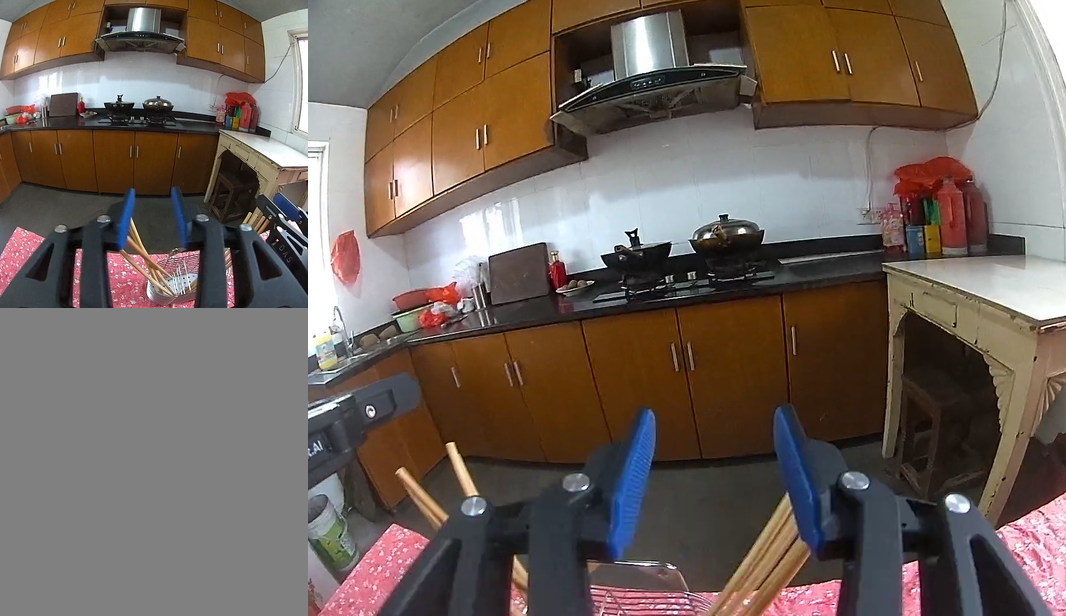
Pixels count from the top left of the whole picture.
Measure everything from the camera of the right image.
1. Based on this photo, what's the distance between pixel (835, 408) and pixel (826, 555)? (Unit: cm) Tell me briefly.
The segment joining pixel (835, 408) and pixel (826, 555) has a length of 140.7cm.
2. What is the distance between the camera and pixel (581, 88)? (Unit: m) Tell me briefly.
From the lens, pixel (581, 88) is about 1.607m away.
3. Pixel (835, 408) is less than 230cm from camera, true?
yes
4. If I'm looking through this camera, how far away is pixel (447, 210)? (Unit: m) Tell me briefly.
The range from the camera to pixel (447, 210) is 1.850m.
